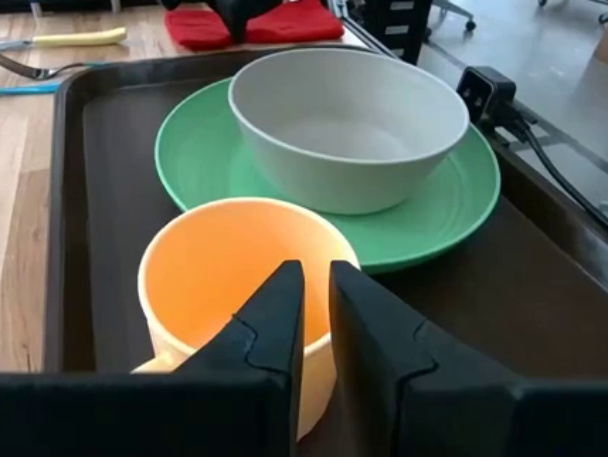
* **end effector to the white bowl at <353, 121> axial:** 32 cm.
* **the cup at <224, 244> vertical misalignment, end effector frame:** Down 4 cm.
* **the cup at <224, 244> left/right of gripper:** Left.
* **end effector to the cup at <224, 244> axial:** 10 cm.
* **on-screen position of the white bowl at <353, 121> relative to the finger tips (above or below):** Above.
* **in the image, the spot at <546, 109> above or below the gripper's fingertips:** Above.
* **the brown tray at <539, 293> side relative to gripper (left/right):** Right.
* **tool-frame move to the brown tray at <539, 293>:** Right 16 cm; down 10 cm; forward 16 cm.
